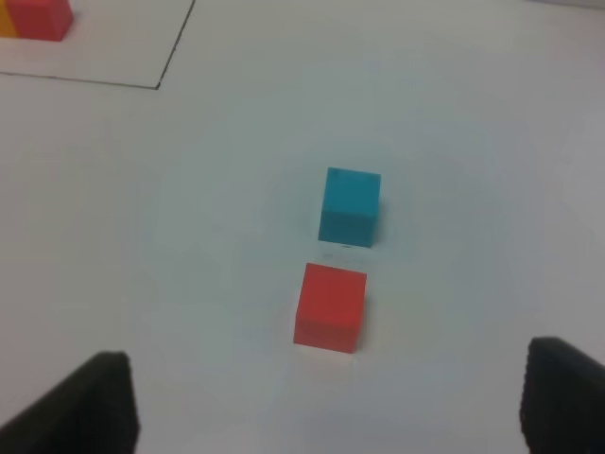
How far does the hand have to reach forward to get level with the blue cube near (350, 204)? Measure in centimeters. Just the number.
28.5
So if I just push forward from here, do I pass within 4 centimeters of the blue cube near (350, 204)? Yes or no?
no
